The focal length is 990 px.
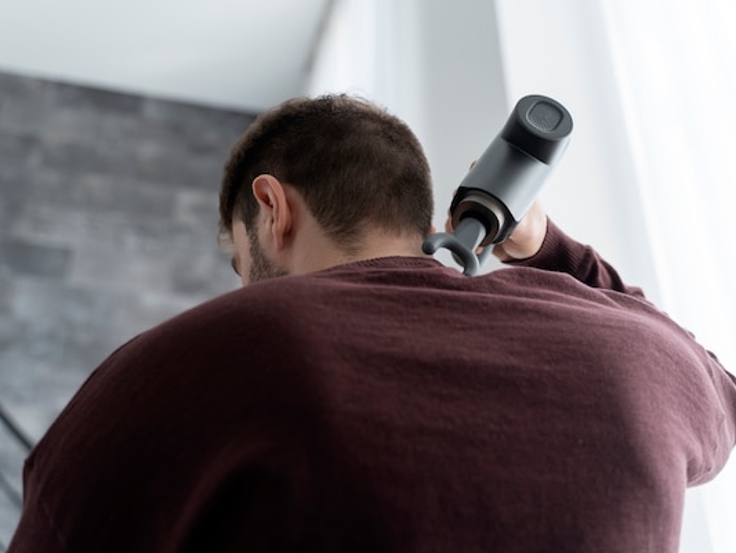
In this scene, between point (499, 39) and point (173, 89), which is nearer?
point (499, 39)

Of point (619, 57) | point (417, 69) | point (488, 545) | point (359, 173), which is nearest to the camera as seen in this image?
point (488, 545)

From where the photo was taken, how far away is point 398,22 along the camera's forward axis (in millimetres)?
2416

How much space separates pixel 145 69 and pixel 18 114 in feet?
2.05

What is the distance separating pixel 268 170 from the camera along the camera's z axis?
1.09 m

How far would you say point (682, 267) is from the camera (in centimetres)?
140

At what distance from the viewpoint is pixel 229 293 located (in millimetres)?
789

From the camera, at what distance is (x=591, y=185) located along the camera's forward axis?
1677mm

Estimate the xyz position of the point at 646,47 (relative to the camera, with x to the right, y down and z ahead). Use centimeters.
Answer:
(44, -36, 155)

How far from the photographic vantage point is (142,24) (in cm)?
413

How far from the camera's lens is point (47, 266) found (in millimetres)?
4292

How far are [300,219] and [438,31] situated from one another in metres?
1.09

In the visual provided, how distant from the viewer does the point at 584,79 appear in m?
1.73

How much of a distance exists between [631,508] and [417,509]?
0.18 meters

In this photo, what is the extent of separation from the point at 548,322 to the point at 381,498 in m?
0.22

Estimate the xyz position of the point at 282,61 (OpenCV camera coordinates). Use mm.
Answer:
(-385, -965, 4428)

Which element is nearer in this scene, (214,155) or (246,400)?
(246,400)

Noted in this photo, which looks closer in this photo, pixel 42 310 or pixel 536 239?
pixel 536 239

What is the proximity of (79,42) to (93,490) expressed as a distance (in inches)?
153

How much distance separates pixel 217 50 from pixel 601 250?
3070mm

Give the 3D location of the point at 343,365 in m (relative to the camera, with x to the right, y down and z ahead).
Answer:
(-0.02, 0.07, 0.75)

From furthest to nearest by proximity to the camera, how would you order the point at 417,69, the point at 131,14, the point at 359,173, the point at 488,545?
1. the point at 131,14
2. the point at 417,69
3. the point at 359,173
4. the point at 488,545

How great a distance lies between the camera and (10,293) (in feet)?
13.7
